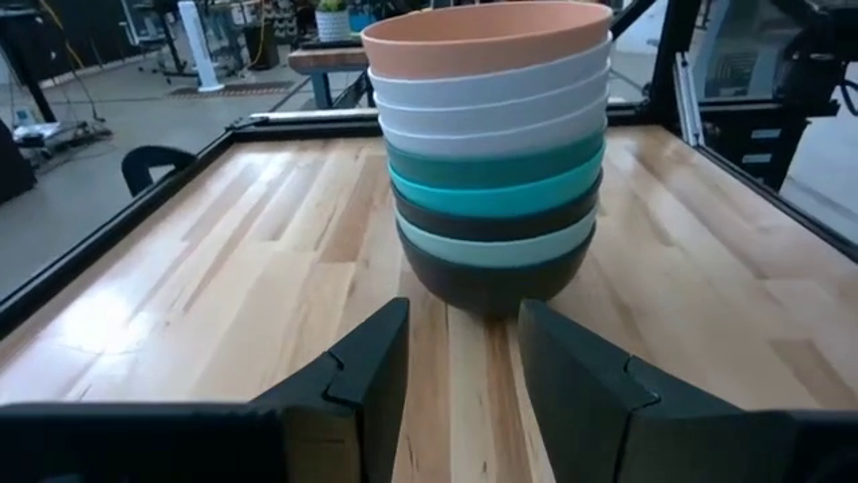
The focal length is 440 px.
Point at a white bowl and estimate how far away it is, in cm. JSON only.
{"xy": [492, 87], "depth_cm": 21.8}
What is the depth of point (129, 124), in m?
3.99
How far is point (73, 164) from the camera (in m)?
3.19
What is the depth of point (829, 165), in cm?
258.9
